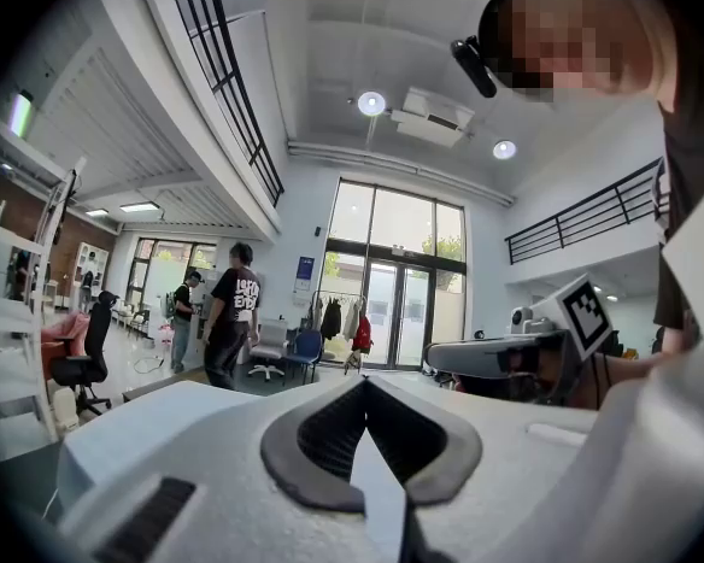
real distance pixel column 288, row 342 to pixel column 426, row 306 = 3.04 metres
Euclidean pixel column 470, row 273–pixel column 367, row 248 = 2.63 metres
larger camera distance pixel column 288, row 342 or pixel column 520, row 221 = Pixel column 520, row 221
